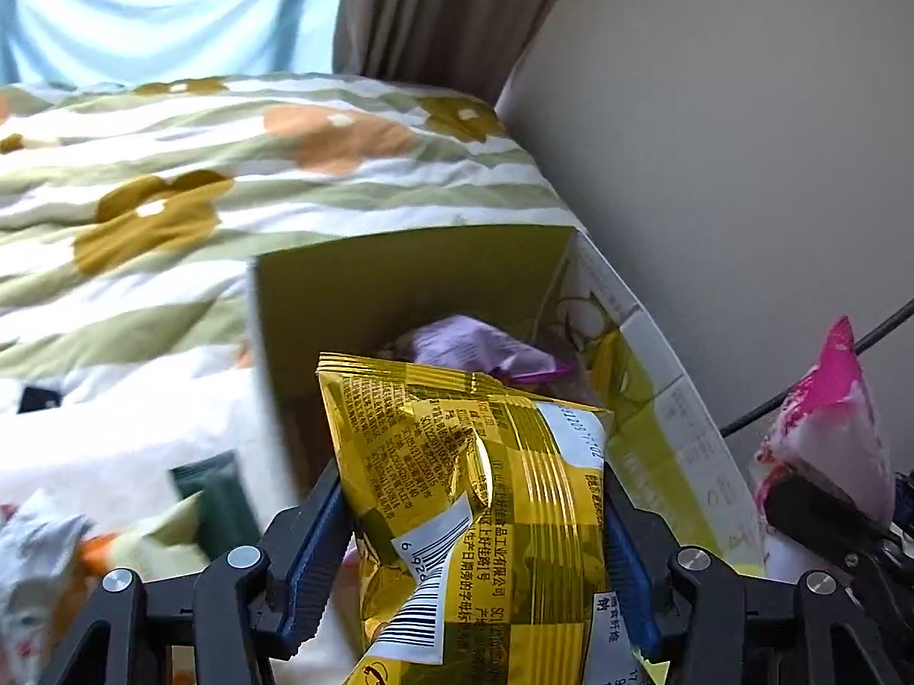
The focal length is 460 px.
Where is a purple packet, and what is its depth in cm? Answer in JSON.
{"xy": [473, 345], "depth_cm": 28.8}
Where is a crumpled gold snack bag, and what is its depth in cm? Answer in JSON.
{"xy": [496, 546], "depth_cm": 8.3}
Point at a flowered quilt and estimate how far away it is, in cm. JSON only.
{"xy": [138, 181], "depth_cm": 57.9}
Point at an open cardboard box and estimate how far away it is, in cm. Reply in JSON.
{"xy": [399, 278], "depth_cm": 30.2}
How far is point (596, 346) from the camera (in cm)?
35.4
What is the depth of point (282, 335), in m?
0.272
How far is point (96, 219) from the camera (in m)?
0.533
